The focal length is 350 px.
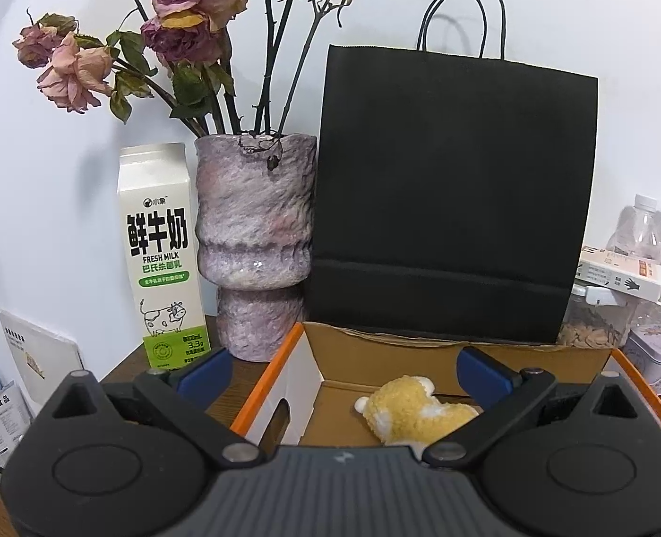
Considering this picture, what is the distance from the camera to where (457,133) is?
0.270 metres

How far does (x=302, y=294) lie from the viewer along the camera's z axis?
1.211 ft

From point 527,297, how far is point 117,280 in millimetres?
603

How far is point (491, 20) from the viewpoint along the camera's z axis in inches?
12.20

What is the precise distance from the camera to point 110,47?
0.708 feet

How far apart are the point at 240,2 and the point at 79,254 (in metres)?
0.544

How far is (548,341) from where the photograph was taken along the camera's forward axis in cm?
29.9

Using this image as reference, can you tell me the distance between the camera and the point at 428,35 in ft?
1.095

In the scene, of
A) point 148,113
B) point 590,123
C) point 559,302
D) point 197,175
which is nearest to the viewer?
point 590,123

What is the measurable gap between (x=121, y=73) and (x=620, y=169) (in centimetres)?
57.6

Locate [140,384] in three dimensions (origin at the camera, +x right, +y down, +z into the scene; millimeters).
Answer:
(-53, 32, 84)

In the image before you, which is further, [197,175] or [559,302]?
[197,175]

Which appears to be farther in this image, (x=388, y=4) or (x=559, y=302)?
(x=388, y=4)

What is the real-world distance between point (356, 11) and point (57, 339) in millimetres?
864

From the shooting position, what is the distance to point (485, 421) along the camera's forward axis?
6.8 cm

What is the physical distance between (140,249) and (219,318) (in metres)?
0.126

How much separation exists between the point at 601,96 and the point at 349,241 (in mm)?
375

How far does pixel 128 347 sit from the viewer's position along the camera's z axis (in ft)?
1.906

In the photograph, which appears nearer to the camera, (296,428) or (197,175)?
(296,428)

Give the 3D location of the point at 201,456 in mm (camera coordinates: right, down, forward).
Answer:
(-25, 36, 57)

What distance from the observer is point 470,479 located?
0.051 m

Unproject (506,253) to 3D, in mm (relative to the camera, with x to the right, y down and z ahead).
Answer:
(157, -13, 287)

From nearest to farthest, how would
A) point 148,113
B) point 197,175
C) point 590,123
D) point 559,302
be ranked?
point 590,123 → point 559,302 → point 197,175 → point 148,113
